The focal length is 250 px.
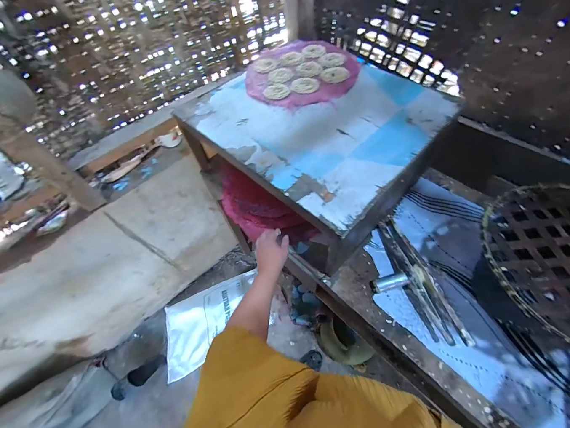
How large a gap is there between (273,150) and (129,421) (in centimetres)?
133.8

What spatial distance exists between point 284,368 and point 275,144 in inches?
19.09

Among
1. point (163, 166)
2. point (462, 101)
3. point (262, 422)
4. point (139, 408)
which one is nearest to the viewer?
point (262, 422)

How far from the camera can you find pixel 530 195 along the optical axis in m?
0.49

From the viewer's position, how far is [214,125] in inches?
25.37

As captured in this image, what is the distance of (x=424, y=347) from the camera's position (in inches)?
21.48

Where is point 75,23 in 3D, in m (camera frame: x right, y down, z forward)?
(-0.546, -0.496, 0.640)

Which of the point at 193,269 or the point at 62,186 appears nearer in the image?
the point at 62,186

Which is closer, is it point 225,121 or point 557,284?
point 557,284

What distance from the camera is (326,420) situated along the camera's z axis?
222 millimetres

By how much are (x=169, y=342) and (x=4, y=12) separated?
1.30 m

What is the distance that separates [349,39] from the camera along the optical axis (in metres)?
0.95

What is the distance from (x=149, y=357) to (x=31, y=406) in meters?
0.43

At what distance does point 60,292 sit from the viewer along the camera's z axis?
2.858 ft

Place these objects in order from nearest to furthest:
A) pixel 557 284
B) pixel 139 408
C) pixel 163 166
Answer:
pixel 557 284
pixel 163 166
pixel 139 408

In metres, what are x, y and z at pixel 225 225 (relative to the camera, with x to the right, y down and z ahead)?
(-0.319, 0.059, 1.309)

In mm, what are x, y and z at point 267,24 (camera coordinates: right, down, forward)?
(-71, -752, 977)

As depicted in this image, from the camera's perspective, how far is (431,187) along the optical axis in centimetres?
77.0

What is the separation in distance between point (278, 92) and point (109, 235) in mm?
765

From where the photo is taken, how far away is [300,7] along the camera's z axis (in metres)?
0.93

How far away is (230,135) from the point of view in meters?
0.62

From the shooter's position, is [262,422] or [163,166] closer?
[262,422]

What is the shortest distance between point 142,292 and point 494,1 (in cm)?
161.0
